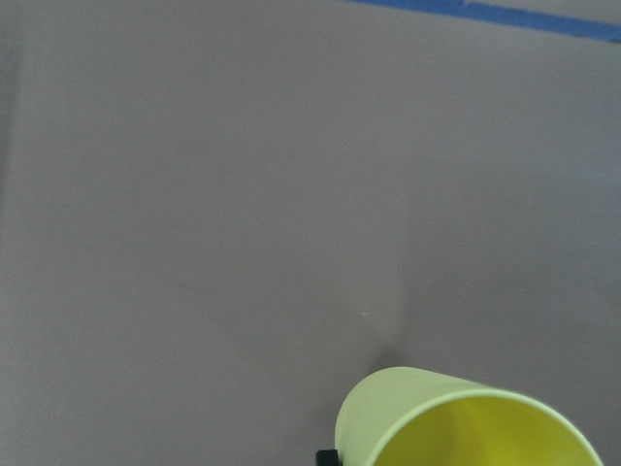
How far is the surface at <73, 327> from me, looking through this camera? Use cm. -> 19.6
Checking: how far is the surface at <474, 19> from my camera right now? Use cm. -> 22.3
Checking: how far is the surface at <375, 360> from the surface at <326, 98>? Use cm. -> 12.5
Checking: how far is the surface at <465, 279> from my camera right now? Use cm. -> 21.5
